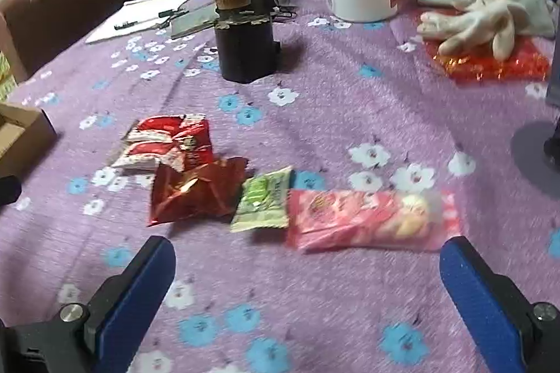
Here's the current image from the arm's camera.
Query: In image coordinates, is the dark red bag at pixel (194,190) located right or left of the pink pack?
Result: left
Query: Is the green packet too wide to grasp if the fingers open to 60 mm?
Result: no
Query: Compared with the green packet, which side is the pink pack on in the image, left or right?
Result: right
